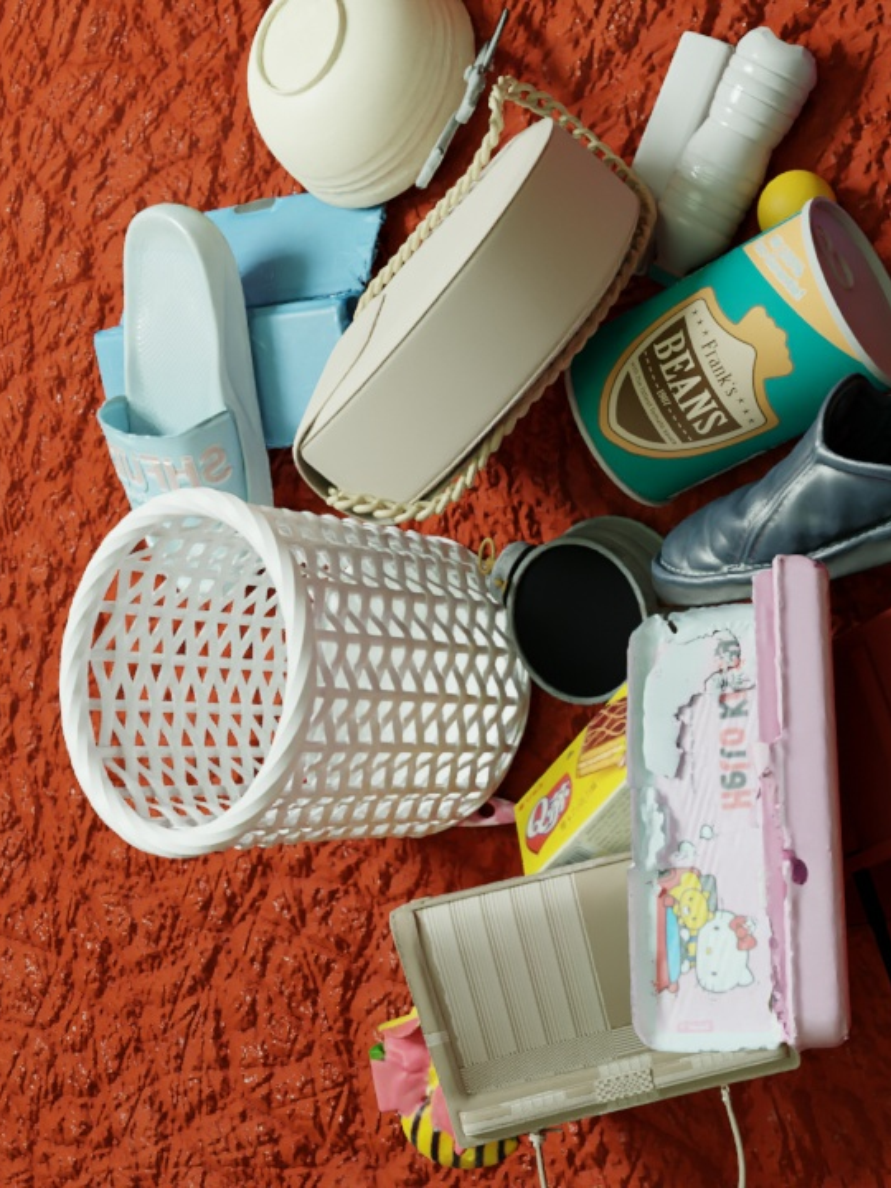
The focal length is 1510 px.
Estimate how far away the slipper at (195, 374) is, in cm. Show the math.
Edges: (148, 207), (190, 489)
Physical size across the view: about 17.8 cm
Apparent size = sqrt((190 - 148)^2 + (489 - 207)^2) = 285 px
Distance from the camera = focal length * physical size / apparent size = 1510 * 17.8 / 285 = 94.3 cm
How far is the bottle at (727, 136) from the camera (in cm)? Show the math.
Edges: (776, 35), (656, 265)
Physical size across the view: about 13.5 cm
Apparent size = sqrt((776 - 656)^2 + (265 - 35)^2) = 259 px
Distance from the camera = focal length * physical size / apparent size = 1510 * 13.5 / 259 = 78.7 cm
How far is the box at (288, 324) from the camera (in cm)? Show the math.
Edges: (345, 209), (270, 448)
Physical size across the view: about 16.3 cm
Apparent size = sqrt((345 - 270)^2 + (448 - 209)^2) = 250 px
Distance from the camera = focal length * physical size / apparent size = 1510 * 16.3 / 250 = 98.5 cm
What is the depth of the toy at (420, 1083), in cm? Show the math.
Edges: (379, 1025), (493, 1165)
Physical size across the view: about 9.2 cm
Apparent size = sqrt((493 - 379)^2 + (1165 - 1025)^2) = 181 px
Distance from the camera = focal length * physical size / apparent size = 1510 * 9.2 / 181 = 76.8 cm
